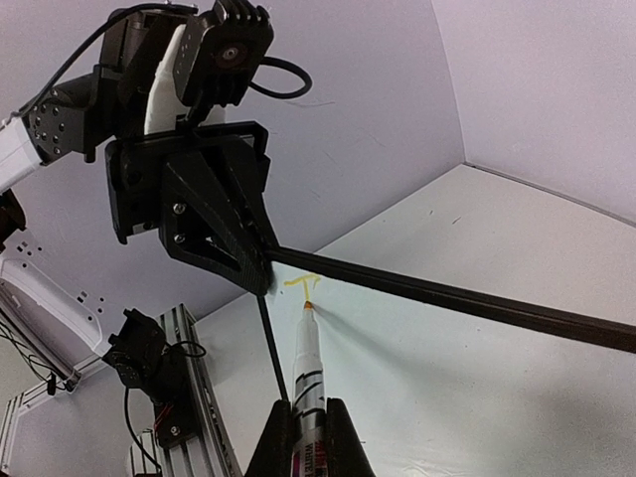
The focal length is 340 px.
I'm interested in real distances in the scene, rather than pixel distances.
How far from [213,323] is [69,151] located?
0.452m

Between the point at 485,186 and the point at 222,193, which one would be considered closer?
the point at 222,193

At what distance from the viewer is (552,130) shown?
0.527 metres

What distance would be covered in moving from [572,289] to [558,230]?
0.141 meters

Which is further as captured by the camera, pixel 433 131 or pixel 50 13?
pixel 433 131

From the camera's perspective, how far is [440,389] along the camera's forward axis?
108 mm

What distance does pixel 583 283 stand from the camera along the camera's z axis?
380 mm

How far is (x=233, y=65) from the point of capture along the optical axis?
14.0 cm

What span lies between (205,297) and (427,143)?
0.589 meters

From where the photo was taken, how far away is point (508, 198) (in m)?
0.600

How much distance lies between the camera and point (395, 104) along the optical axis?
665mm

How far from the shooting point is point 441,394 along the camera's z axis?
0.356 ft

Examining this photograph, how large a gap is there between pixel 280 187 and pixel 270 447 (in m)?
0.590

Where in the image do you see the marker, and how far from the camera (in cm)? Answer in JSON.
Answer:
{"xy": [310, 363], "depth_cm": 10.6}

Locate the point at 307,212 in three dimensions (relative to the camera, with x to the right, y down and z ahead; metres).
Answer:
(-0.006, -0.054, 0.679)

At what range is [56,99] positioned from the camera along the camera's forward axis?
197mm

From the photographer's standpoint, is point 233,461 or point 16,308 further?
point 16,308

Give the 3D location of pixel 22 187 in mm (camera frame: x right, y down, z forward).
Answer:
(-483, -87, 428)
